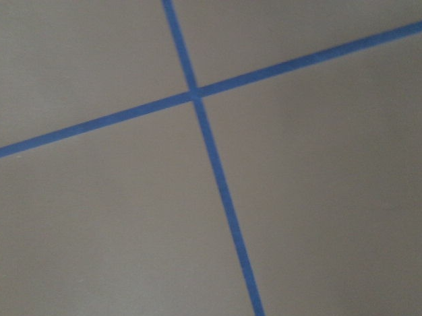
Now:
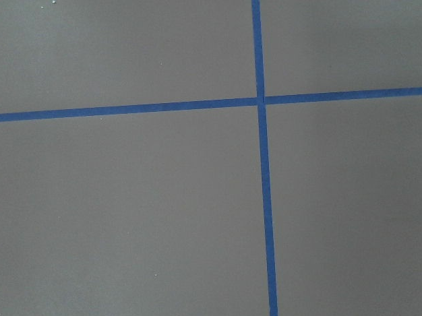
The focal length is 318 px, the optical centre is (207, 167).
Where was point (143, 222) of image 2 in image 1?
[91, 266]
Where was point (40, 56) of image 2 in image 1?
out of view
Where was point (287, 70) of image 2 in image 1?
[219, 49]
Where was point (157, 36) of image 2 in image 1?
[57, 45]
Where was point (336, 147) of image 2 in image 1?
[299, 130]
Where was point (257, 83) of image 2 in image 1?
[186, 74]
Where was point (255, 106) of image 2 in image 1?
[190, 103]
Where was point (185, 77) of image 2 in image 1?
[100, 86]
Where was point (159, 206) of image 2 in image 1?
[105, 244]
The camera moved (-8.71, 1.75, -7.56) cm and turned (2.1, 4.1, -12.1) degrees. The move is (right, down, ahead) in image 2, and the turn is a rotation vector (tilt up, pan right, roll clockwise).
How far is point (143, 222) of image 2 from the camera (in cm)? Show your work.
In image 1: (91, 266)
Lens distortion: small
With the camera's turn undone = (91, 266) rotated by (-2.1, -4.1, 12.1) degrees = (43, 252)
Parallax in x = 43 - 143 = -100 px
Pixels from centre = 43 - 207 = -164 px
Depth = (focal length * move right - pixels from centre * move ahead) / parallax = (318 * (-8.71) - (-164) * (-7.56)) / (-100) = (-2769.78 - 1239.84) / (-100) = -4009.62 / (-100) = 40.1 cm
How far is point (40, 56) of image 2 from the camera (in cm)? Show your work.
In image 1: out of view, so can't triangulate
Depth ≈ 40.3 cm
